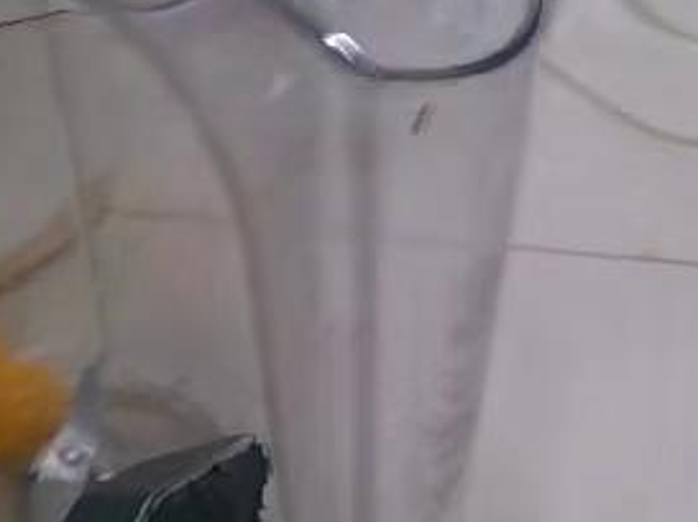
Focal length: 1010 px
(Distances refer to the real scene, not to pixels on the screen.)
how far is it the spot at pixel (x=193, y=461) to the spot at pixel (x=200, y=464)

Roughly 4 mm in a straight line.

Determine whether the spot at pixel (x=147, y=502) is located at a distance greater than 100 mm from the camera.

nope

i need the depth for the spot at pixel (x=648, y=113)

Somewhere near 439 mm.

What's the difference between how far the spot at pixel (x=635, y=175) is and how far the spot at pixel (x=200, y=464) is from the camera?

Around 312 mm, I think.

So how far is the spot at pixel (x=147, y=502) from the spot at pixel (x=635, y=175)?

I get 355 mm.

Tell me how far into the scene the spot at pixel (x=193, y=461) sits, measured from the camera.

About 94 mm from the camera.

